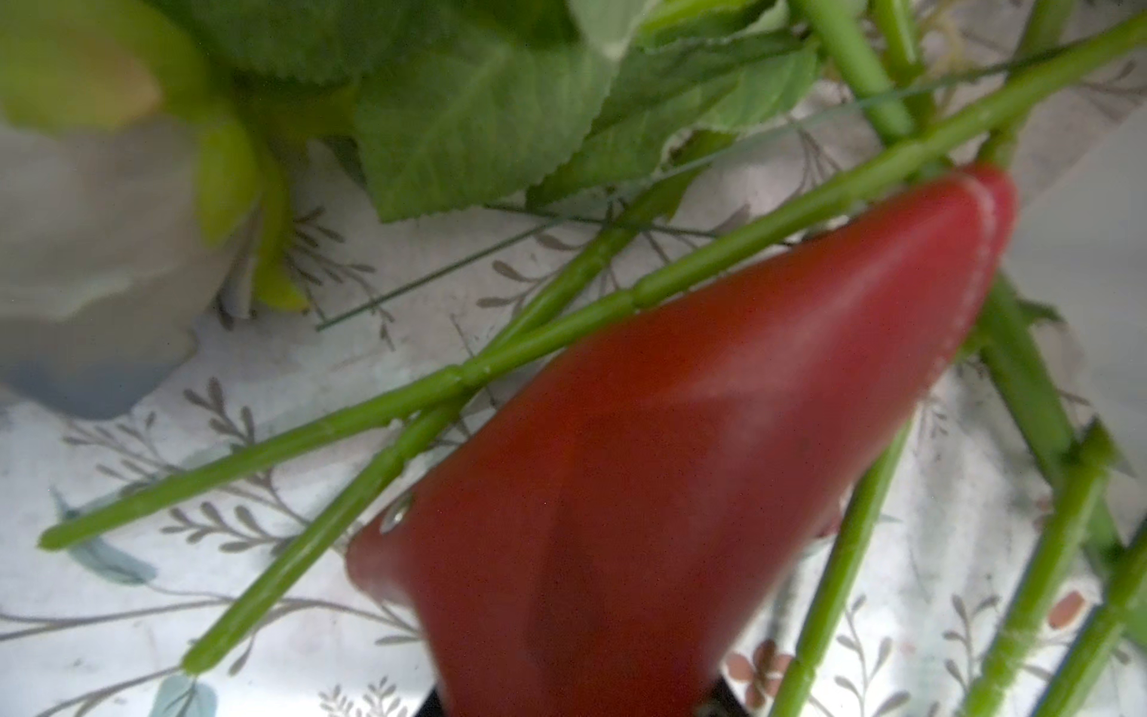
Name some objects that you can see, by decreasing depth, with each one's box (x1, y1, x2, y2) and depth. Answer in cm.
- green plant stem: [769, 426, 909, 717]; 9.5 cm
- green plant stem: [182, 131, 735, 674]; 9.2 cm
- green plant stem: [870, 0, 935, 127]; 7.4 cm
- green leaf: [528, 33, 817, 206]; 7.0 cm
- green plant stem: [789, 0, 918, 145]; 6.9 cm
- green leaf: [355, 10, 618, 221]; 6.7 cm

